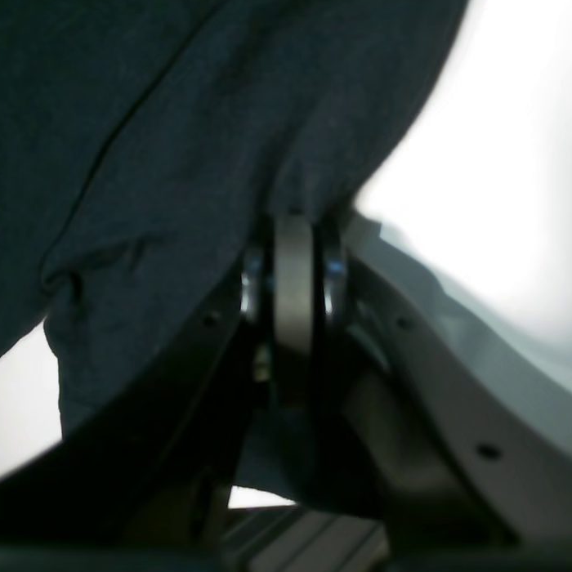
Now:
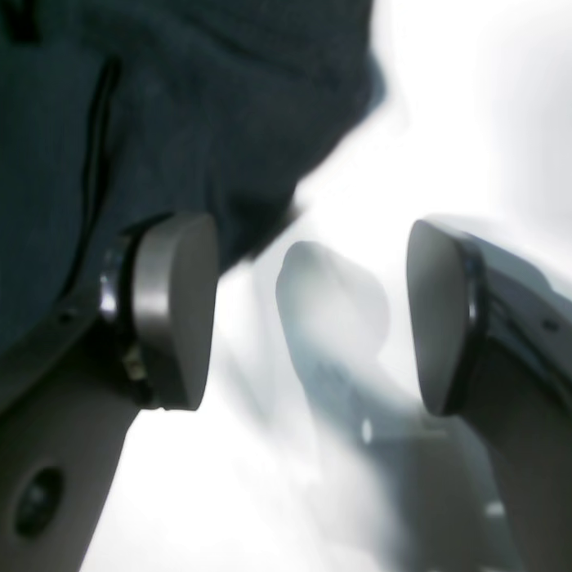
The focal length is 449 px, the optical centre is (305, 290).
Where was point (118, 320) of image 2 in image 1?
on the gripper
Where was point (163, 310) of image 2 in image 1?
moved
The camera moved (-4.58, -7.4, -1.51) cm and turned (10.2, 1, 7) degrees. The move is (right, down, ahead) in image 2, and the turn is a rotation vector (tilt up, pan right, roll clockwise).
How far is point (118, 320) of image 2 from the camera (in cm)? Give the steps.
Match in image 1: it moves with the camera, so can't triangulate
Depth ≈ 8.0 cm
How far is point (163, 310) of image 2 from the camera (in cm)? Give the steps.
Match in image 1: it moved, so can't triangulate
Depth ≈ 8.0 cm
